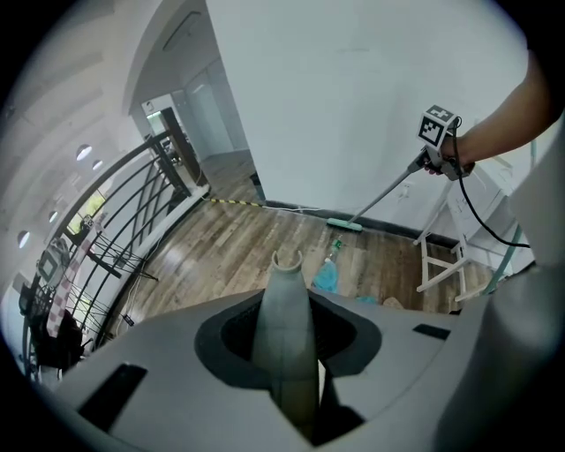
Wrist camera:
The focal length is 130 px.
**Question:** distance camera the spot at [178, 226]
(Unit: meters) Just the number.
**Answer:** 1.39

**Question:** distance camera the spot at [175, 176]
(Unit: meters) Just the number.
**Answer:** 1.36

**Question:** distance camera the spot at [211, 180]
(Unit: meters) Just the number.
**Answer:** 2.15

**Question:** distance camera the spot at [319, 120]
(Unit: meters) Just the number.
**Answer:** 0.57

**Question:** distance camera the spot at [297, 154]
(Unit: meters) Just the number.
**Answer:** 0.77

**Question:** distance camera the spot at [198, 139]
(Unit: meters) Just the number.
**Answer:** 3.28

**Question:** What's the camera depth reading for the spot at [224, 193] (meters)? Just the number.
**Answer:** 1.67

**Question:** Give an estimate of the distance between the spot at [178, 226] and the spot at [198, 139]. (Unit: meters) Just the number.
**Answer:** 3.54

